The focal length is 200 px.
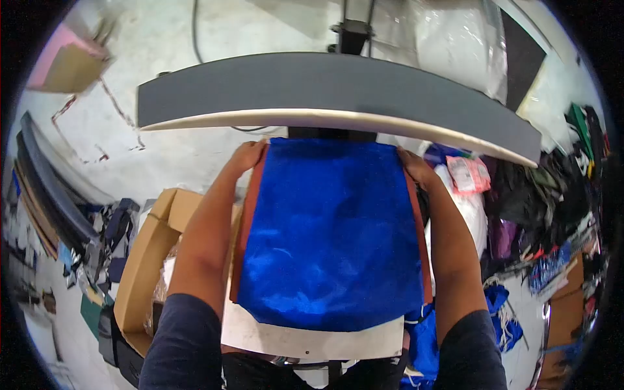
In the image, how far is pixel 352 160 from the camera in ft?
1.555

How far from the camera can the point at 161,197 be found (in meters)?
0.621

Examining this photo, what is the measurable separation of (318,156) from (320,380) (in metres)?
1.136

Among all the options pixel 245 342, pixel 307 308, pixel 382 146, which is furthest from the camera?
pixel 382 146

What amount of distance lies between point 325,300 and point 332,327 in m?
0.061

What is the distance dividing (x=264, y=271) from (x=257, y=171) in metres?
0.228

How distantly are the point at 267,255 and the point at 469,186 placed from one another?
2.343ft

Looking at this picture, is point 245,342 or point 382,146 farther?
point 382,146

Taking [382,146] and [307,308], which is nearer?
[307,308]

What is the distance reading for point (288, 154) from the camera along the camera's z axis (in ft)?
1.538

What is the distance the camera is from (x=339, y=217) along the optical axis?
15.27 inches

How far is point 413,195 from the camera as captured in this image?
16.80 inches

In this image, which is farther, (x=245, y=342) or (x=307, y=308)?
(x=245, y=342)

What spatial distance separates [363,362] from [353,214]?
0.503 m

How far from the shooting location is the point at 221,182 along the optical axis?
343 mm

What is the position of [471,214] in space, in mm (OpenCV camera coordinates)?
(608, 38, 574)

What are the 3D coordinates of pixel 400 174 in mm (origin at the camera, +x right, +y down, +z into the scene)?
(224, -74, 459)

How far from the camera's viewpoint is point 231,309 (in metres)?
0.424

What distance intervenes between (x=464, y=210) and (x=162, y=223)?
43.60 inches

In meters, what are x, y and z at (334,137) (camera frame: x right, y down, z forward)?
(0.068, -0.184, 0.531)

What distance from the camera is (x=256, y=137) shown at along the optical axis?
2.412 ft

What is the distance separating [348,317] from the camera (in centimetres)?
31.7

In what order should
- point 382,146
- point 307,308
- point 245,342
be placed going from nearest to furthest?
point 307,308
point 245,342
point 382,146
